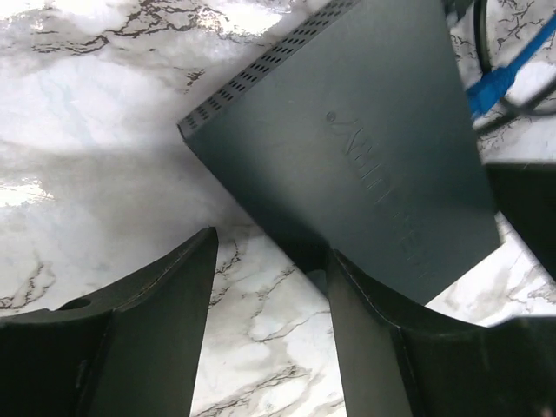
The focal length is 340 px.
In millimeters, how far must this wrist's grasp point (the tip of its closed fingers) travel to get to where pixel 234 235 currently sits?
19

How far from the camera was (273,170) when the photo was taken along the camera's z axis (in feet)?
0.40

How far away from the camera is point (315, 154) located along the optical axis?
12.3 cm

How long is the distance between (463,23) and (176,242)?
0.17m

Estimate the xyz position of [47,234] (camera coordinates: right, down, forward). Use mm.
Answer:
(-87, 8, 125)

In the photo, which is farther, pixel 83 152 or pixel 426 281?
pixel 426 281

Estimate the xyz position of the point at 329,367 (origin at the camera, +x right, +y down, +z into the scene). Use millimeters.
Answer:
(34, 106, 231)

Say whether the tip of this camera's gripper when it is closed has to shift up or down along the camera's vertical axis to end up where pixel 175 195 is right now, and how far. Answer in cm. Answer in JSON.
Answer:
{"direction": "up", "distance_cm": 2.6}

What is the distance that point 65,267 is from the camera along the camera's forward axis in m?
0.13

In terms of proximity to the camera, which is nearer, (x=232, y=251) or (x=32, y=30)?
(x=32, y=30)

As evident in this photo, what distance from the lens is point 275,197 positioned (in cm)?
12.6

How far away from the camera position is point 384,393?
0.07 meters

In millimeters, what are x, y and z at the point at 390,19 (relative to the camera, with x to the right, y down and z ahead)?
(36, -63, 109)

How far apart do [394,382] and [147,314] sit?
0.188 feet

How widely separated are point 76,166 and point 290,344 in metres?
0.15

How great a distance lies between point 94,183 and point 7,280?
0.162 ft

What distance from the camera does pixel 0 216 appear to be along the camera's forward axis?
11.7 cm

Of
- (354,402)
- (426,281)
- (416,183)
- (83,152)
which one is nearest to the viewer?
(354,402)

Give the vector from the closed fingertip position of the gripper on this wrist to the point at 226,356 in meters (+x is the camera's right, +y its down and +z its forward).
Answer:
(-0.024, 0.061, 0.038)

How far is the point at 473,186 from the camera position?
15.8 centimetres

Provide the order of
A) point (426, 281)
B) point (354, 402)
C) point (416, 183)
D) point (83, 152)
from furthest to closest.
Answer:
point (426, 281) > point (416, 183) > point (83, 152) > point (354, 402)

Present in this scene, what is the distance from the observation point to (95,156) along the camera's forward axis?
0.397 ft

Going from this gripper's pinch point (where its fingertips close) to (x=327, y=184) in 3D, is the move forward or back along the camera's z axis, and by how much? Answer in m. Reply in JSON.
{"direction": "back", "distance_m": 0.019}

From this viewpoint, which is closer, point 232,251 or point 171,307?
point 171,307

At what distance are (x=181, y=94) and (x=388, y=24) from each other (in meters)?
0.07

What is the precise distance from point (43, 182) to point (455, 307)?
276mm

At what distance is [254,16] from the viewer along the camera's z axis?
12.2cm
